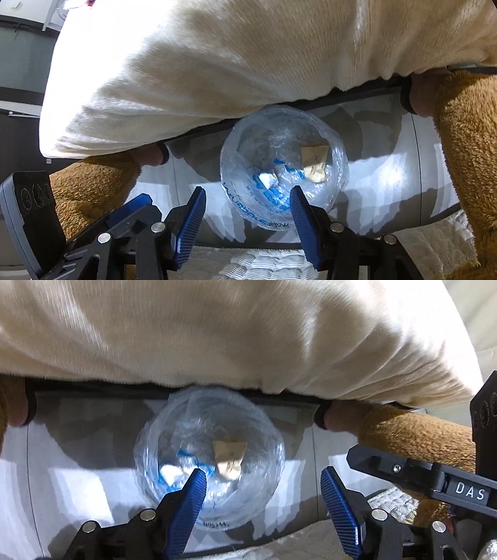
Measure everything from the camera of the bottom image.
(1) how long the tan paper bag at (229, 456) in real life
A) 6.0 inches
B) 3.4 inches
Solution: B
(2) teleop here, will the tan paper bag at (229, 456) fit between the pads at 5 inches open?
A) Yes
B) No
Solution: A
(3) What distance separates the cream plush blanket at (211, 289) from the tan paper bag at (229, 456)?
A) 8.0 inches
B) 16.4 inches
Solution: B
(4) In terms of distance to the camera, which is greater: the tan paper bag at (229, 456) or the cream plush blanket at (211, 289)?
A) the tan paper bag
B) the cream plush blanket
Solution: A
